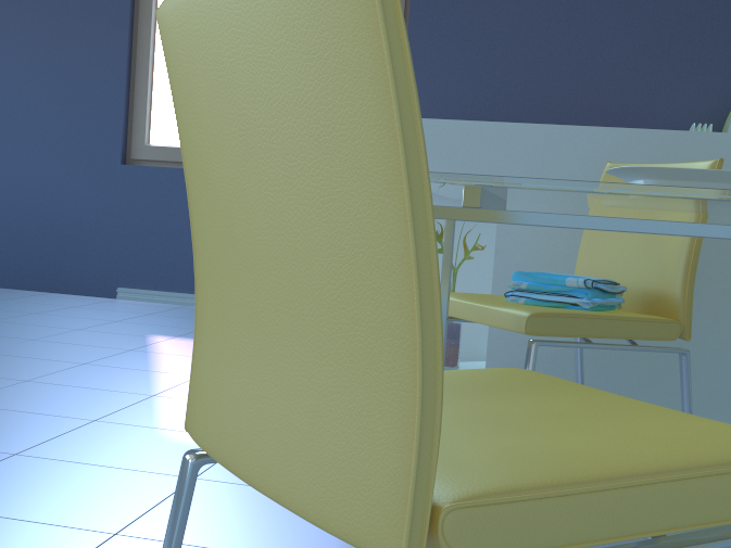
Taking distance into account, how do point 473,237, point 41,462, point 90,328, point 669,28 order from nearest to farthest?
point 41,462, point 473,237, point 90,328, point 669,28

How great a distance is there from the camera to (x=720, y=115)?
4481mm

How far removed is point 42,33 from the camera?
200 inches

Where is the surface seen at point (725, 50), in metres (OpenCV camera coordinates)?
(1.64, -1.02, 4.46)

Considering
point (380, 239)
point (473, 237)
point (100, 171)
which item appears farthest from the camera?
point (100, 171)

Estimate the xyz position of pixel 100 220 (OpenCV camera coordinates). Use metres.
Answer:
(-1.41, -0.28, 5.08)

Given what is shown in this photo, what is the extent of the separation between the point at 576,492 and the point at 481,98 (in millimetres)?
4197

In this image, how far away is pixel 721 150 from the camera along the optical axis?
2401 millimetres

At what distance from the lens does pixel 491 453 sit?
0.68 metres

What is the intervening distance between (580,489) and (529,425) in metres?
0.17

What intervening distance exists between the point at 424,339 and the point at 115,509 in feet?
4.08

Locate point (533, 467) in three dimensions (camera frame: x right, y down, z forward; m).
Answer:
(0.11, 0.13, 0.65)

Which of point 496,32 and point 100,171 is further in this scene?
point 100,171

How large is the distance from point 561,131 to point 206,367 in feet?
6.05

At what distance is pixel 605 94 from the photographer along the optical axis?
4.57m

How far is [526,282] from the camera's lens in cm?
197

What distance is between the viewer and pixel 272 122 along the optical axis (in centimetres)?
63

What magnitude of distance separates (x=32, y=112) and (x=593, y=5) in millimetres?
2939

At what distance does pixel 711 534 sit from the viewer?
702 mm

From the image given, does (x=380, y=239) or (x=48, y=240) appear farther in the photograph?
(x=48, y=240)

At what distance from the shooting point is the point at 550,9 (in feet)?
15.1

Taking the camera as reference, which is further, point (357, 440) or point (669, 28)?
point (669, 28)

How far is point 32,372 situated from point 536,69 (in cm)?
284
